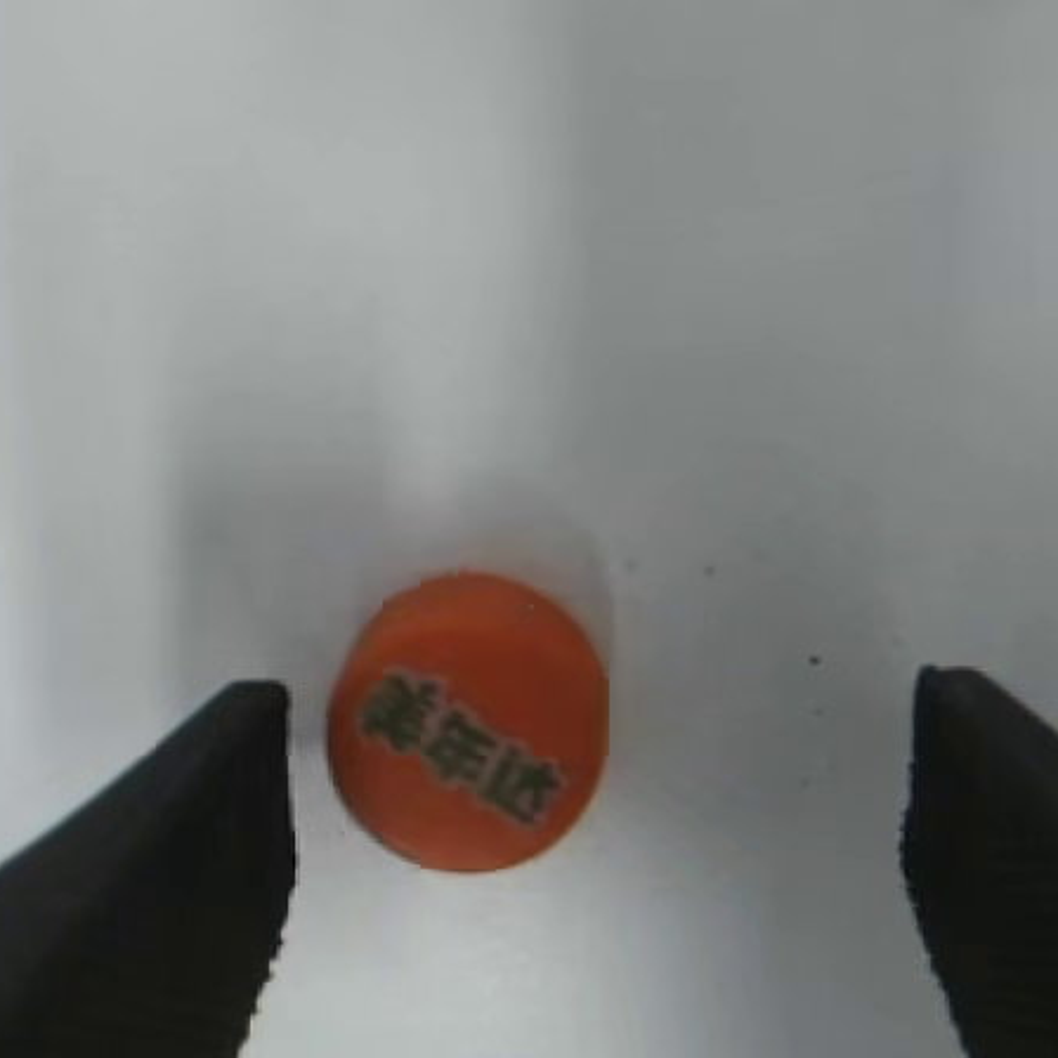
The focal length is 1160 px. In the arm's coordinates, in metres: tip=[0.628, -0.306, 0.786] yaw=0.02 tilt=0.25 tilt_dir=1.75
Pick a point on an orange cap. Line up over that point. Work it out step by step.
Orange cap: pixel (471, 721)
Spot straight below the gripper: (603, 767)
Error right in the picture ≈ -0.011 m
Error up in the picture ≈ 0.011 m
Picture right, in the arm's axes = (cos(yaw), sin(yaw)) = (cos(0.02), sin(0.02)) = (1.000, 0.020)
Picture up, in the arm's axes = (-sin(yaw), cos(yaw)) = (-0.020, 1.000)
Move = error right * picture right + error up * picture up = -0.011 * (1.000, 0.020) + 0.011 * (-0.020, 1.000) = (-0.011, 0.011) m
Goal = tip + move = (0.628, -0.306) + (-0.011, 0.011) = (0.617, -0.295) m
Length of the move = sqrt((-0.011)^2 + 0.011^2) = 0.016 m
Lined up already (within 0.02 m)? 0.016 < 0.02, so yes
